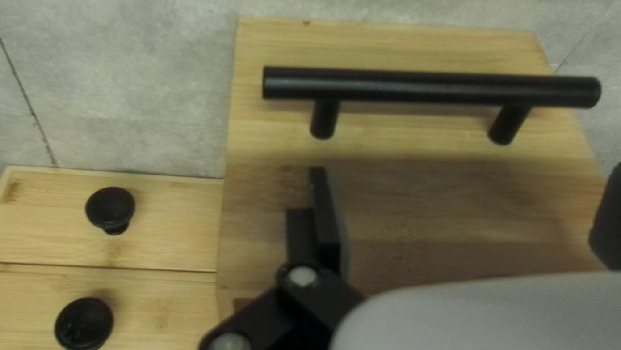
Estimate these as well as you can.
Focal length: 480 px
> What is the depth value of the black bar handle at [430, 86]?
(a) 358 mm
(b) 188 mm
b
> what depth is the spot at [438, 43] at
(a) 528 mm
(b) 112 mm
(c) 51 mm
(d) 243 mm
d
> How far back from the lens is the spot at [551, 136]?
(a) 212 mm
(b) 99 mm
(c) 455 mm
a
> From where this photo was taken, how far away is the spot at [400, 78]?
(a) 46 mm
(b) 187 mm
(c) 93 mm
b
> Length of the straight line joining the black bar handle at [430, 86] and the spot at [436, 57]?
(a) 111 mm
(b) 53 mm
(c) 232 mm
b
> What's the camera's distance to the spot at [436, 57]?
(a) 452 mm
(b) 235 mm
b
